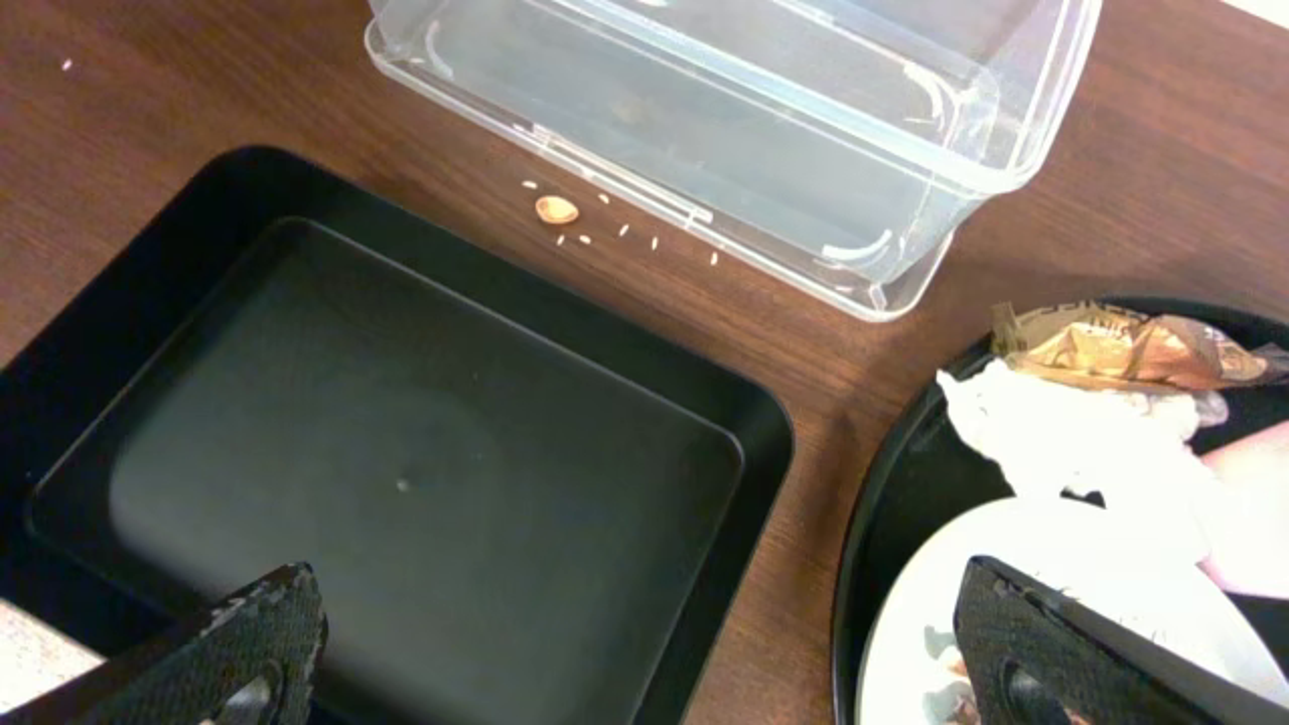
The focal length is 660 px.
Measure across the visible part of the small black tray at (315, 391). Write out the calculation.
Actual size ~ 27.2 cm
Opposite edges: (47, 329), (705, 656)
Size in pixels = sqrt((705 - 47)**2 + (656 - 329)**2) = 735 px
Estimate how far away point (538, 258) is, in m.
0.32
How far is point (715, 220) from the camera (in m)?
0.33
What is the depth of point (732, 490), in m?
0.28
